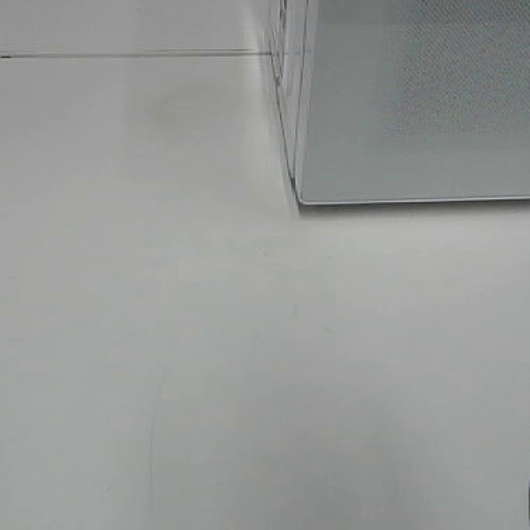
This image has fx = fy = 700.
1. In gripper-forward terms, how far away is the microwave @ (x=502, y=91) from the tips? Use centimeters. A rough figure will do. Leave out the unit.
38
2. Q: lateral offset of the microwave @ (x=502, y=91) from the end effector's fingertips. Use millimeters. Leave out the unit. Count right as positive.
+179
